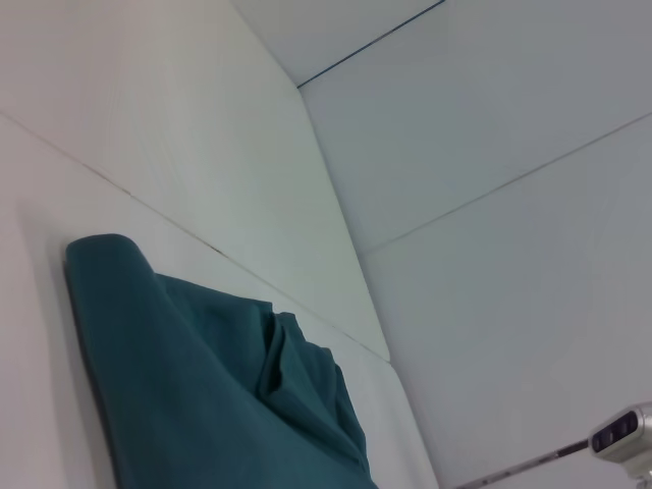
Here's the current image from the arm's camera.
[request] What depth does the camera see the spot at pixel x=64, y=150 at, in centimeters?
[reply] 39.8
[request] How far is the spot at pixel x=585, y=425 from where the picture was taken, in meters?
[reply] 0.790
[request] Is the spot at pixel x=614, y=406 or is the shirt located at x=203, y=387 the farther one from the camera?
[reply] spot at pixel x=614, y=406
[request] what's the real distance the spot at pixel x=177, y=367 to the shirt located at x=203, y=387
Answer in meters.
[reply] 0.017
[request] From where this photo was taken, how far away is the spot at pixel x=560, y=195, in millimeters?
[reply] 906
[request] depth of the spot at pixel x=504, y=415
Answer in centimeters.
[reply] 83.6
